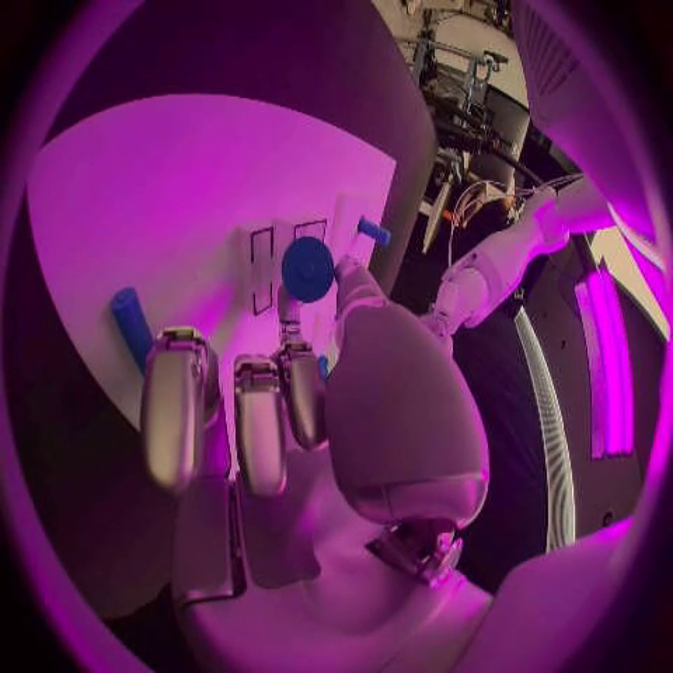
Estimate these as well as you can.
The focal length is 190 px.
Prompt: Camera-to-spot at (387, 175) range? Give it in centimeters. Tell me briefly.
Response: Looks like 24.8 cm.

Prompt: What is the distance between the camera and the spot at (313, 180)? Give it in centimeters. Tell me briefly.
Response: Looks like 13.9 cm.

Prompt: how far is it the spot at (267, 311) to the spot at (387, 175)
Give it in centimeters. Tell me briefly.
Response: About 24.9 cm.

